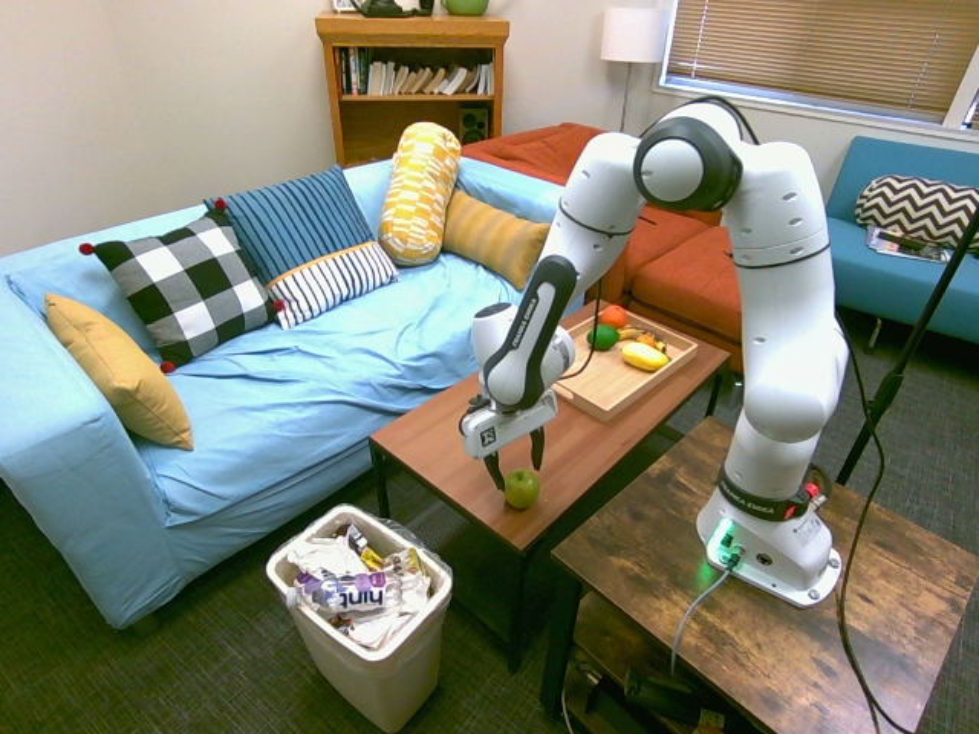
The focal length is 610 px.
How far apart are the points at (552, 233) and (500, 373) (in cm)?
22.0
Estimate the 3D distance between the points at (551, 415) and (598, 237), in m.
0.42
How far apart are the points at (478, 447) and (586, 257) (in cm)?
40.1
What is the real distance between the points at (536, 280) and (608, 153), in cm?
19.0
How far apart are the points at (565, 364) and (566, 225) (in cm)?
23.9
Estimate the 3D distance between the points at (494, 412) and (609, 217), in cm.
41.0
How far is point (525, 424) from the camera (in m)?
1.12
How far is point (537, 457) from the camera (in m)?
1.17
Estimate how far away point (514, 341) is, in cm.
89.5
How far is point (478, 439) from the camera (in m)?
1.06
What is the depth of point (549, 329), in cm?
86.6
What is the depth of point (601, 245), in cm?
83.1
